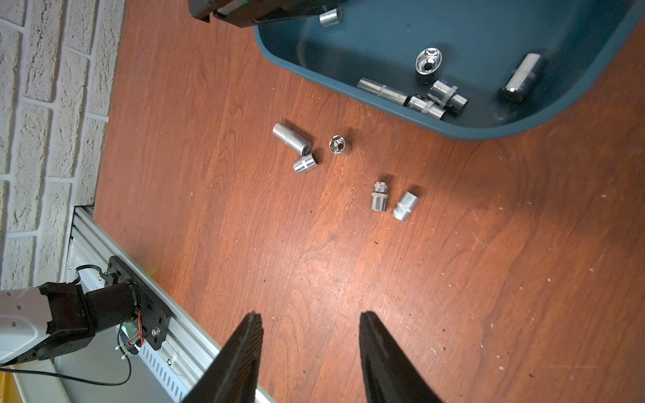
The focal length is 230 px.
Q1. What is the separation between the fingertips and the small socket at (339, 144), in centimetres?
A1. It's 16.8 centimetres.

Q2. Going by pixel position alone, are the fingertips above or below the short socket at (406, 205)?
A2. The fingertips appear below the short socket at (406, 205) in the frame.

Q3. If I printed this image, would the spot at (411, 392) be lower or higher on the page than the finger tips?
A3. In the image, the spot at (411, 392) appears lower than the finger tips.

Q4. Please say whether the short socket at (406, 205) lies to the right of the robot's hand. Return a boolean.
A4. true

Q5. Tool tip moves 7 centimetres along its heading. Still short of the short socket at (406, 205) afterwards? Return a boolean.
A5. true

